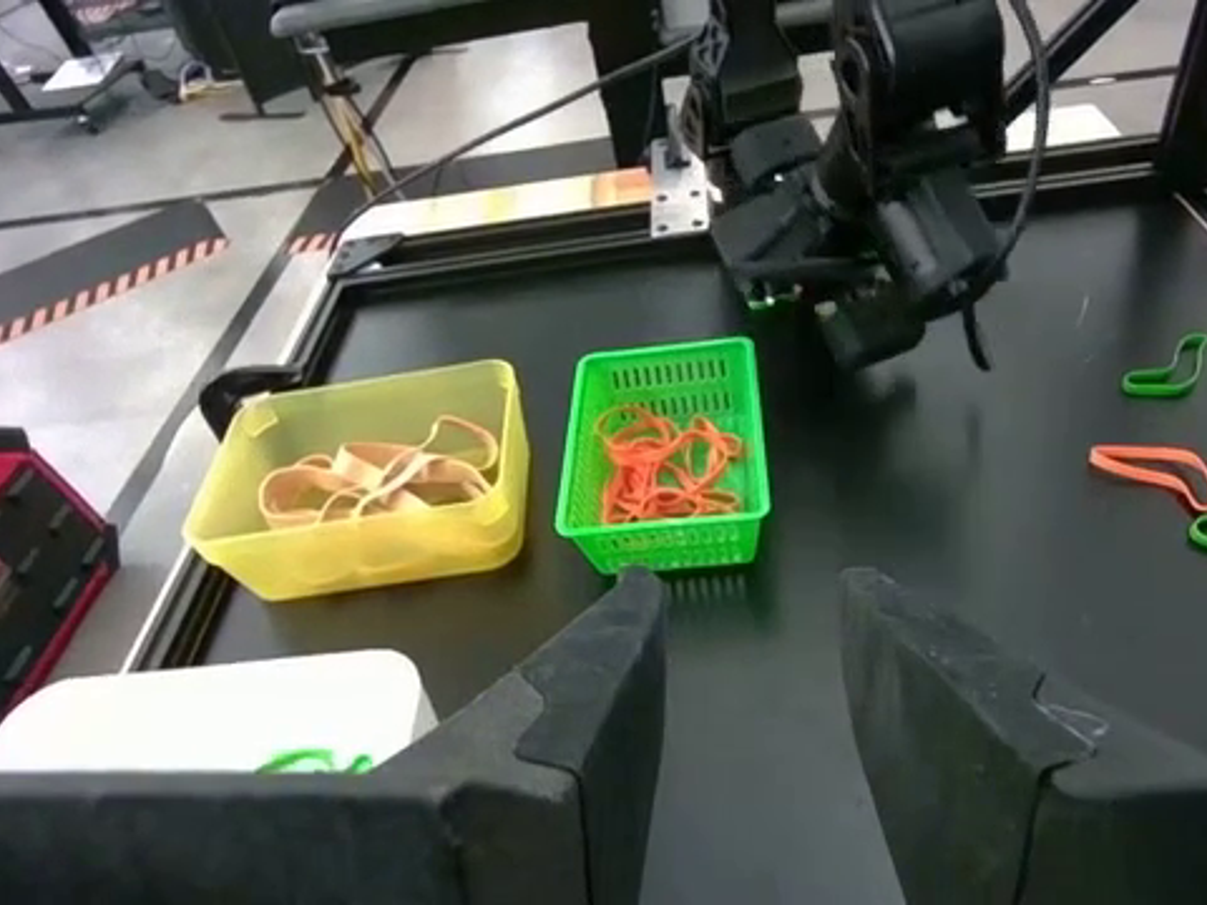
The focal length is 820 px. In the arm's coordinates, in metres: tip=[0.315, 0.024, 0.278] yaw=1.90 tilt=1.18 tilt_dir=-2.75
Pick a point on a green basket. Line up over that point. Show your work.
Green basket: at (692, 378)
Spot straight below the gripper: below the image
Offset right in the image ≈ -0.038 m
Offset up in the image ≈ 0.363 m
Image right, in the arm's axes = (cos(yaw), sin(yaw)) = (cos(1.90), sin(1.90)) = (-0.323, 0.946)
Image up, in the arm's axes = (-sin(yaw), cos(yaw)) = (-0.946, -0.323)
Move = offset right × image right + offset up × image up = -0.038 × (-0.323, 0.946) + 0.363 × (-0.946, -0.323) = (-0.331, -0.153) m
Target = tip + move = (0.315, 0.024) + (-0.331, -0.153) = (-0.016, -0.129) m
Distance to move = √((-0.331)² + (-0.153)²) = 0.365 m
Lined up to begin with (within 0.02 m)? 0.365 ≥ 0.02, so no
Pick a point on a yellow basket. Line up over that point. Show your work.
Yellow basket: at (391, 549)
Spot straight below the gripper: below the image
Offset right in the image ≈ -0.214 m
Offset up in the image ≈ 0.240 m
Image right, in the arm's axes = (cos(yaw), sin(yaw)) = (cos(1.90), sin(1.90)) = (-0.323, 0.946)
Image up, in the arm's axes = (-sin(yaw), cos(yaw)) = (-0.946, -0.323)
Move = offset right × image right + offset up × image up = -0.214 × (-0.323, 0.946) + 0.240 × (-0.946, -0.323) = (-0.158, -0.280) m
Target = tip + move = (0.315, 0.024) + (-0.158, -0.280) = (0.157, -0.256) m
Distance to move = √((-0.158)² + (-0.280)²) = 0.322 m
Lined up to begin with (within 0.02 m)? 0.322 ≥ 0.02, so no
